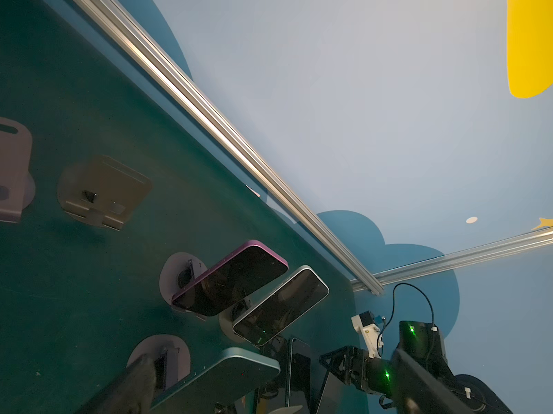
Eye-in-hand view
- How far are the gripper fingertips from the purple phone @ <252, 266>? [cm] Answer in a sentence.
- The separation between the fingertips and the purple phone @ <252, 266> measures 17.1cm.
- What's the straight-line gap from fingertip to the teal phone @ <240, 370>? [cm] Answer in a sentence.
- Right now, the teal phone @ <240, 370> is 12.2cm from the gripper tips.
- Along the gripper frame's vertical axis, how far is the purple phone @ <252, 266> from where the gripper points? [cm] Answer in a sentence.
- For the arm to point straight at the purple phone @ <252, 266>, its up/down shift in the end effector's frame is 6.5cm down.
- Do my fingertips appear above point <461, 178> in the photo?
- No.
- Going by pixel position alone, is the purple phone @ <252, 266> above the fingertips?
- Yes.
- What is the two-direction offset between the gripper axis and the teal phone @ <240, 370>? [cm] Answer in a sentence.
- The sideways and vertical offset from the gripper's axis to the teal phone @ <240, 370> is 2.5cm left and 9.9cm down.
